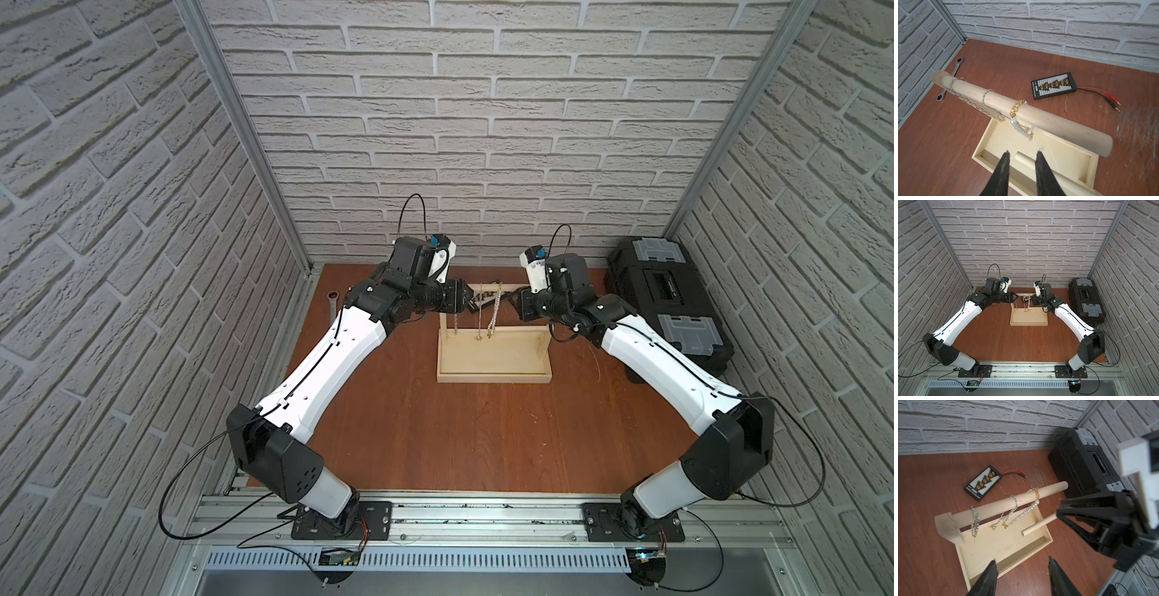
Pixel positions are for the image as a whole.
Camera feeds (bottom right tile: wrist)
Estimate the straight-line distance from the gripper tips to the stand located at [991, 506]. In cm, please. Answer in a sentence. The Euclidean distance from the gripper fingertips to the stand located at [991, 506] is 8.8 centimetres.
